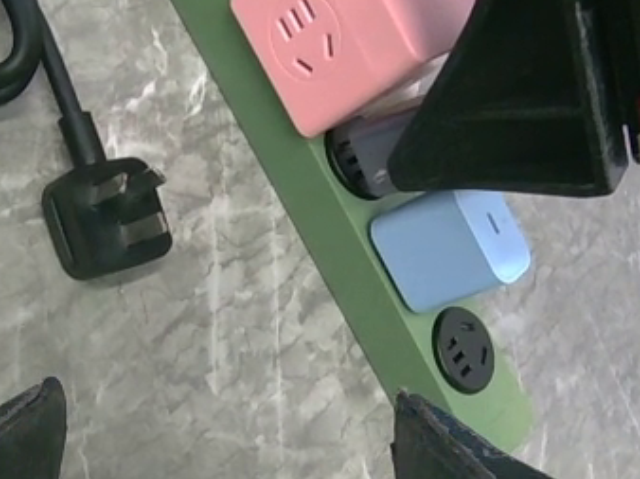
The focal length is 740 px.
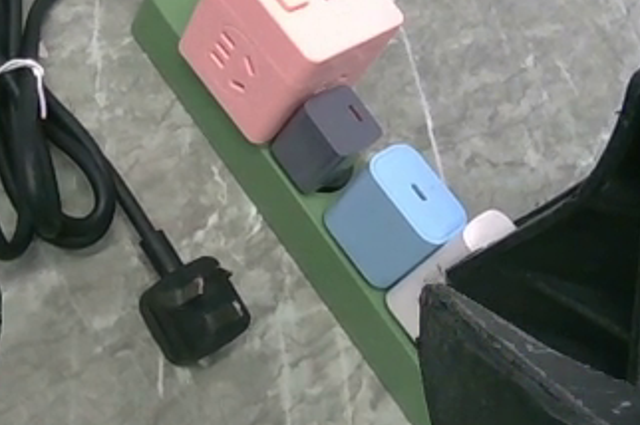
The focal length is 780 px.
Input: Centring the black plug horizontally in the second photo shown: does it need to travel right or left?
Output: right
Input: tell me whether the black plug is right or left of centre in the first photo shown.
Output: left
